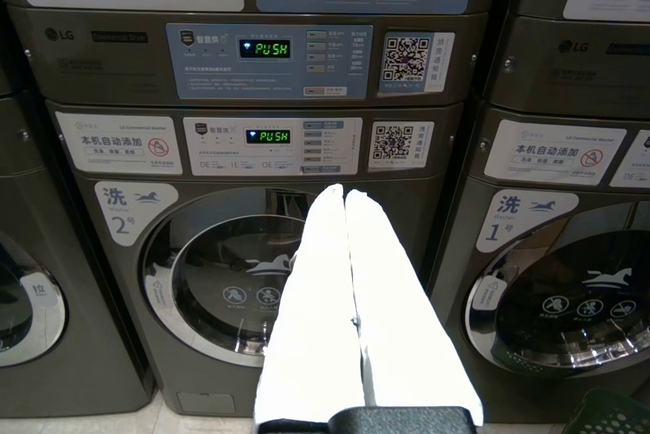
[request] For the green laundry basket at column 613, row 421 to reach the white tag, which depth direction relative to the camera is needed: farther or closer?
[reply] Closer.
[request] Right or left? Which way must the white tag be moved for it to appear horizontally centred in the photo?
[reply] Left.
[request] The green laundry basket at column 613, row 421 doesn't move. Which direction in the frame, up or down, does the white tag have to travel to reach it?
[reply] Down.
